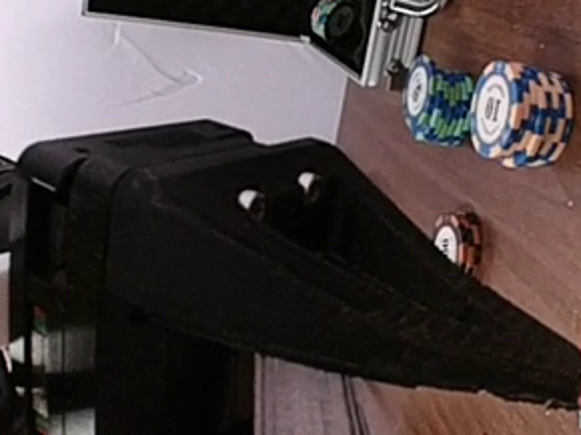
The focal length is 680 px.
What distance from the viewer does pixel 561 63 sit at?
260 mm

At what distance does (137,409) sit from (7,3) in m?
0.544

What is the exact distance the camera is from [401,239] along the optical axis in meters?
0.132

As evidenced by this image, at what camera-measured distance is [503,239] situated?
30.1 centimetres

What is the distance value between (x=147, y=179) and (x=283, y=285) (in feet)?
0.088

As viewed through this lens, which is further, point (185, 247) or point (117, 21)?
point (117, 21)

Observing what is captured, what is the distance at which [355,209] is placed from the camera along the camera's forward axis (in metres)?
0.141

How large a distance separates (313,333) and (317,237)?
0.040m

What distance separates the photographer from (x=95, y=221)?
0.359ft

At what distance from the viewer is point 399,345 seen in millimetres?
103

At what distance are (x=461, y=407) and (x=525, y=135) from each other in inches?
5.86

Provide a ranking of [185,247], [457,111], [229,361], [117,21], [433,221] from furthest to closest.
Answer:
[117,21], [433,221], [457,111], [229,361], [185,247]

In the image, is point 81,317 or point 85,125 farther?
point 85,125

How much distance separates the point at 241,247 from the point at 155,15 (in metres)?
0.516

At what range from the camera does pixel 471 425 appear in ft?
1.032

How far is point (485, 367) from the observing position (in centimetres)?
10.3

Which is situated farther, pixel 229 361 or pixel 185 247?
pixel 229 361

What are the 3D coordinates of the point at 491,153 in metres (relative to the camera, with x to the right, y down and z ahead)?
(0.080, -0.025, 0.261)

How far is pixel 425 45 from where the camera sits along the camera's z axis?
1.347 feet

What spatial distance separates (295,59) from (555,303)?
429 mm

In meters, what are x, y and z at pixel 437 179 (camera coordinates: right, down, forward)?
(0.083, -0.021, 0.377)

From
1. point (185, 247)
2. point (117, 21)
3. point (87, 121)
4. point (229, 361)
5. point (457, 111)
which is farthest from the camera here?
point (87, 121)

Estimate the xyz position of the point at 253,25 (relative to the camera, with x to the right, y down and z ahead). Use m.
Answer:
(-0.035, -0.172, 0.595)
